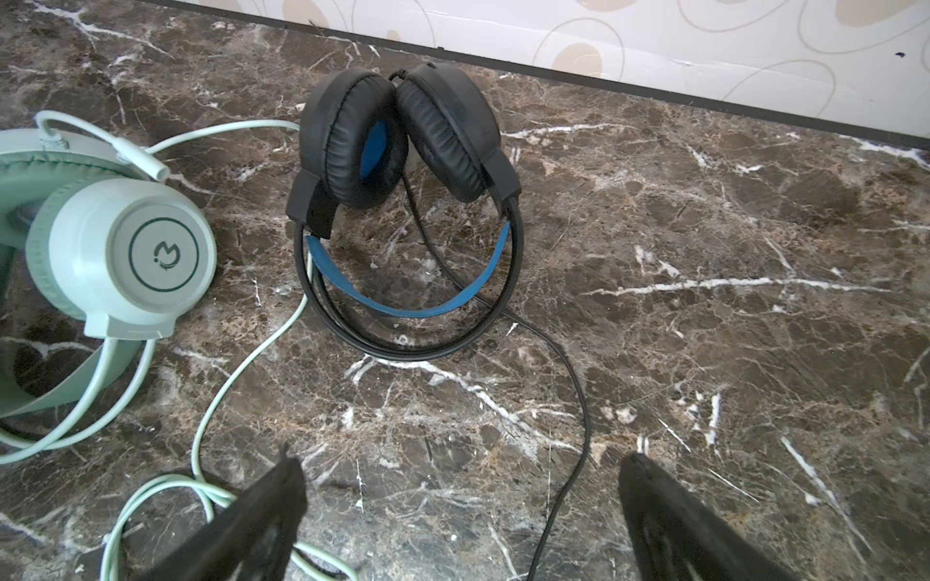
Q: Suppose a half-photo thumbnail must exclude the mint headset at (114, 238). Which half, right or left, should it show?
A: Right.
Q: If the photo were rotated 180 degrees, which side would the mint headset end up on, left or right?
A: Right.
